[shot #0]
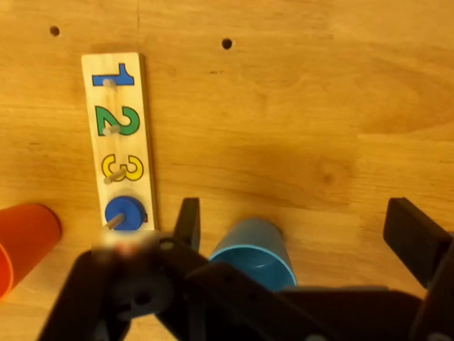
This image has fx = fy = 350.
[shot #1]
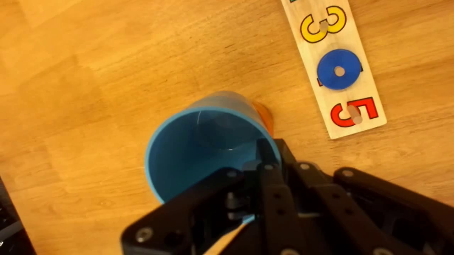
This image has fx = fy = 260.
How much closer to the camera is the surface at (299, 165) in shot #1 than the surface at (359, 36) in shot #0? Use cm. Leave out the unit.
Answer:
16.0
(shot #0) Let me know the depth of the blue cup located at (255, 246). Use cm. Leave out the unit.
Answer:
26.3
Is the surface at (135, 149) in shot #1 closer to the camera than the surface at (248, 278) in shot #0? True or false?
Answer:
False.
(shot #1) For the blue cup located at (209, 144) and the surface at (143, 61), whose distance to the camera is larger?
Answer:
surface at (143, 61)
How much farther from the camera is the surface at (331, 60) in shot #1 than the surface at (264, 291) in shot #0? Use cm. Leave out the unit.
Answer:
16.0
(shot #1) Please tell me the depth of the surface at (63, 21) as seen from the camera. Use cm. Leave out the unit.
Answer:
35.7
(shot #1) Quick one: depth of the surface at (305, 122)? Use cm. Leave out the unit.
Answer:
29.0
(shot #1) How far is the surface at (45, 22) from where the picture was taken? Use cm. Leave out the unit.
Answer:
36.7
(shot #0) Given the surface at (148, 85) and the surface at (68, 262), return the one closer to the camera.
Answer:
surface at (148, 85)
